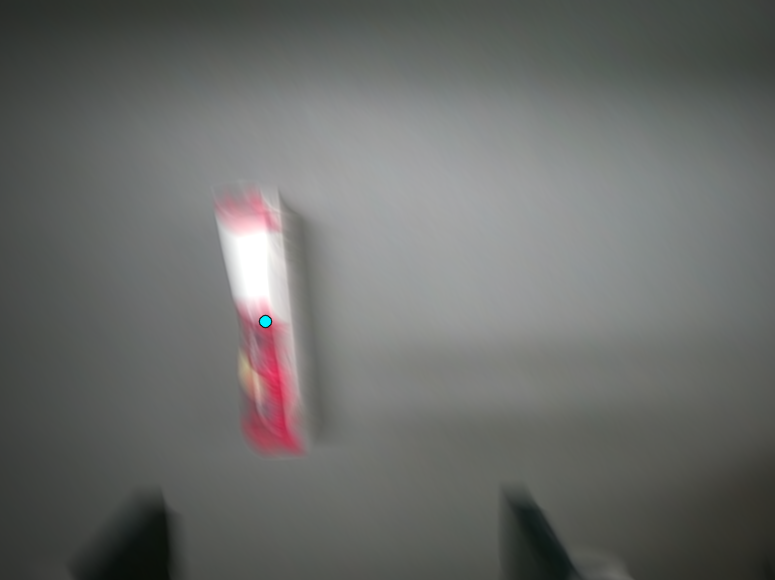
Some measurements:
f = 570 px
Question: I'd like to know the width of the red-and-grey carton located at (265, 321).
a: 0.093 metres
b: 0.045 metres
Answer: b

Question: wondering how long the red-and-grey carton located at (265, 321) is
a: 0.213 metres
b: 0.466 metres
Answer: a

